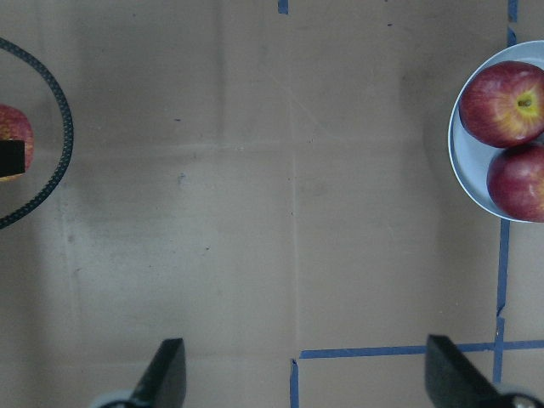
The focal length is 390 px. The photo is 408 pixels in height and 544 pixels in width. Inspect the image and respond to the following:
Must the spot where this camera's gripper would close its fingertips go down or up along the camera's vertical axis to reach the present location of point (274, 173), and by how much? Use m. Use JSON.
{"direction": "up", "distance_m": 0.089}

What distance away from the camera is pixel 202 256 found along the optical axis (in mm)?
431

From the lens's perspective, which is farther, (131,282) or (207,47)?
(131,282)

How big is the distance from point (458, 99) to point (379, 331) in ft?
0.86

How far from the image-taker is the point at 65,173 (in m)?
0.42

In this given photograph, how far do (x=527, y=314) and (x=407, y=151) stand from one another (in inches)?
9.21

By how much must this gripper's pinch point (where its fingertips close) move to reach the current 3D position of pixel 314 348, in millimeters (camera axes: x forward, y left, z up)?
(287, -32, -107)

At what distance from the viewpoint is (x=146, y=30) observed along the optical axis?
1.308 ft

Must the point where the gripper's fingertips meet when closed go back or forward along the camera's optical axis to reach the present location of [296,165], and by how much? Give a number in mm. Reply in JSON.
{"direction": "forward", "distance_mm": 259}

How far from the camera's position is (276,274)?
17.12 inches

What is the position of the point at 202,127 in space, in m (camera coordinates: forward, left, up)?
(0.412, 0.078, 0.078)

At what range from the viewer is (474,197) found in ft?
1.33

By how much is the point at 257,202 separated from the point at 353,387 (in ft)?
0.79

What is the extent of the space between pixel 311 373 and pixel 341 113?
11.58 inches

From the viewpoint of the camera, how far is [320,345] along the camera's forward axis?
1.465ft

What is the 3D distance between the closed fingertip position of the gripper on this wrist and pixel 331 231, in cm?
27.5

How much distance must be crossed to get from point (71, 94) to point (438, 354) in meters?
0.41

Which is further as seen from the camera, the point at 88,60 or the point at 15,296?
the point at 15,296

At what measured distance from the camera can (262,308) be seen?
1.443 ft

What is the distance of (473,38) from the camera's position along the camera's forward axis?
40.4 cm

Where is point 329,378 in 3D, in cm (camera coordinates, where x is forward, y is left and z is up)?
(45.2, -6.0, -20.4)

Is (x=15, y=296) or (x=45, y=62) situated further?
(x=15, y=296)

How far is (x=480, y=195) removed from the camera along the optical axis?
41.2 cm

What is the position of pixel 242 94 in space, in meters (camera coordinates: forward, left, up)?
(0.408, 0.036, 0.111)

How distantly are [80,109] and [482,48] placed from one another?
422 mm
